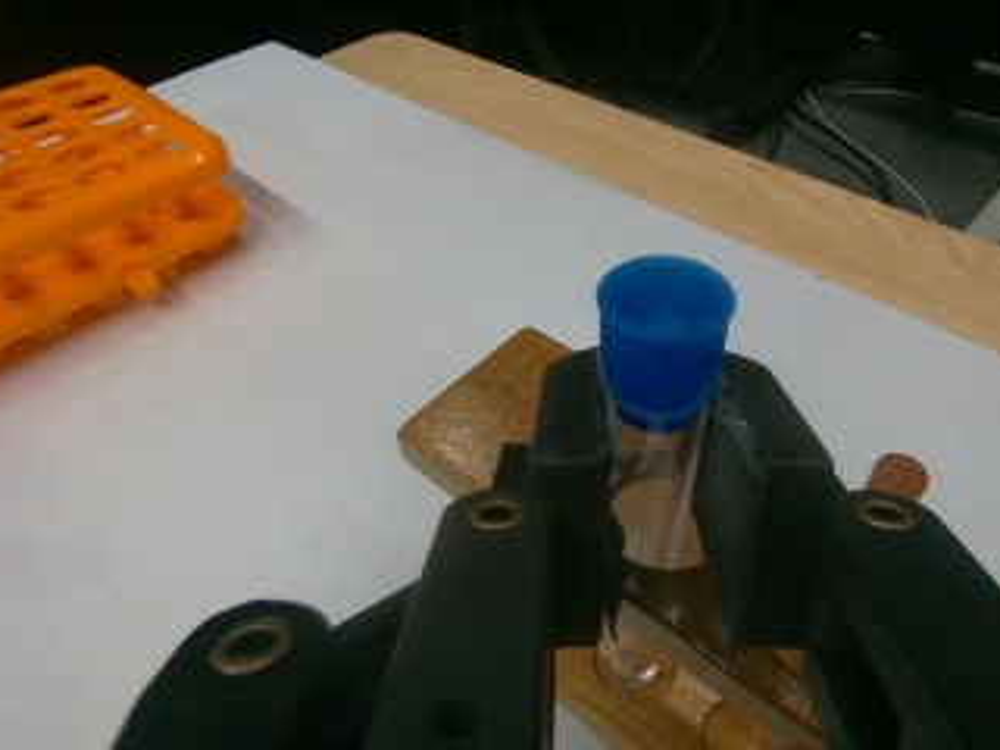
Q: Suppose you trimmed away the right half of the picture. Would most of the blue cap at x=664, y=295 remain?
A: no
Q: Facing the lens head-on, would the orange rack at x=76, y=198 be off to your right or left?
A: right
